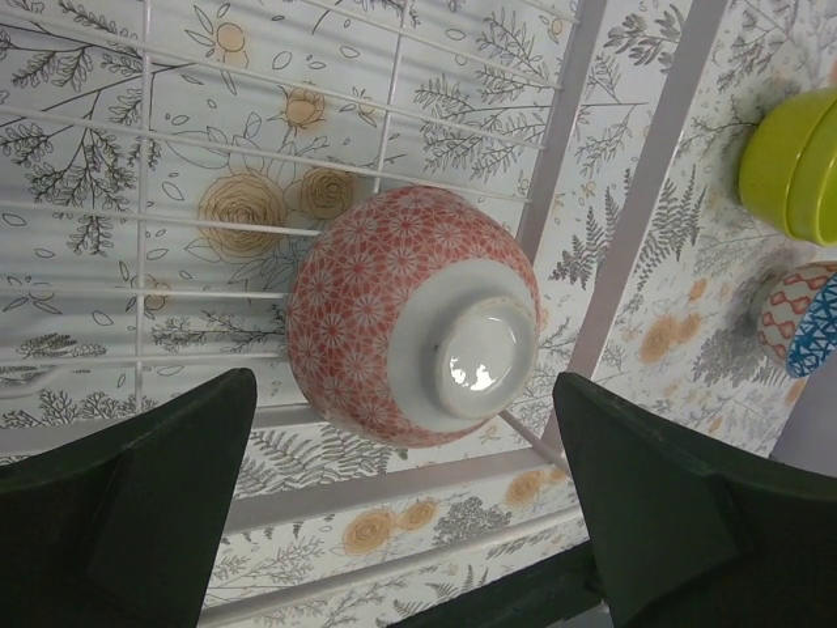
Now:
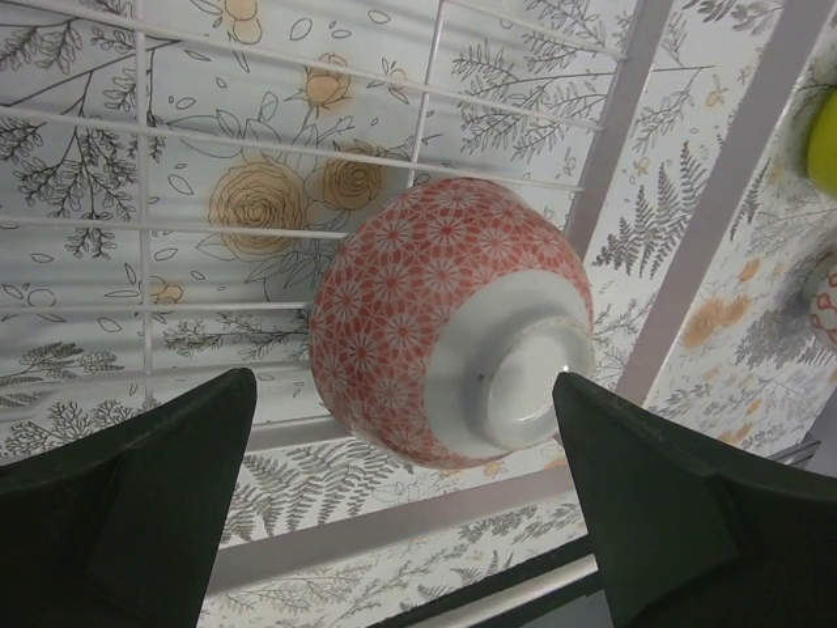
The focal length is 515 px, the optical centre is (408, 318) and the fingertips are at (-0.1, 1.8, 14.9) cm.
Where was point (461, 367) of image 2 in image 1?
[419, 340]
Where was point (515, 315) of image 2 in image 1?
[465, 295]
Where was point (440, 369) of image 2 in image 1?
[400, 342]
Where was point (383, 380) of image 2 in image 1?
[351, 354]
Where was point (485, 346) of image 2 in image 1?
[440, 320]
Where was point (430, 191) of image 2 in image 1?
[393, 195]
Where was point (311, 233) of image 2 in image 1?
[289, 230]
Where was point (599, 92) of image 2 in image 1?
[545, 122]
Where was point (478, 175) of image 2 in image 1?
[436, 185]
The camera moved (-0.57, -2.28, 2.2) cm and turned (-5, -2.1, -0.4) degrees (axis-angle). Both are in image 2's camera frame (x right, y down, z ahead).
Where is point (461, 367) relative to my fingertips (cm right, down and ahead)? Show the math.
In image 1: (419, 340)
Lens distortion: small
Without the rotation = (419, 340) rotated by (5, 2.1, 0.4) degrees = (438, 295)
Shift in y = 295 - 367 = -72 px
Pixels from centre = 295 - 318 = -23 px
Depth = (focal length × move down - pixels from centre × move ahead) / shift = (515 × (-2.28) - (-23) × 2.2) / (-72) = (-1174.2 - (-50.6)) / (-72) = -1123.6 / (-72) = 15.6 cm
Right of the camera = (x - centre x) × depth / focal length = (461 - 408) × 15.6 / 515 = 1.6 cm
Down from the camera = (y - centre y) × depth / focal length = (367 - 318) × 15.6 / 515 = 1.5 cm
Offset = (right, down, depth) - fingertips = (1.6, 1.5, 15.6) - (-0.1, 1.8, 14.9) = (1.7, -0.3, 0.7) cm
Would the fingertips close on that exact spot? maybe
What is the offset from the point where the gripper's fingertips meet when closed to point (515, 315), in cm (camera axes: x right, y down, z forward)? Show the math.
In image 1: (465, 295)
Lens distortion: small
Without the rotation = (465, 295) rotated by (5, 2.1, 0.4) degrees = (485, 250)
Shift in y = 250 - 315 = -65 px
Pixels from centre = 250 - 318 = -68 px
Depth = (focal length × move down - pixels from centre × move ahead) / shift = (515 × (-2.28) - (-68) × 2.2) / (-65) = (-1174.2 - (-149.6)) / (-65) = -1024.6 / (-65) = 15.8 cm
Right of the camera = (x - centre x) × depth / focal length = (515 - 408) × 15.8 / 515 = 3.3 cm
Down from the camera = (y - centre y) × depth / focal length = (315 - 318) × 15.8 / 515 = -0.1 cm
Offset = (right, down, depth) - fingertips = (3.3, -0.1, 15.8) - (-0.1, 1.8, 14.9) = (3.4, -1.9, 0.9) cm
Would the fingertips close on that exact spot? no
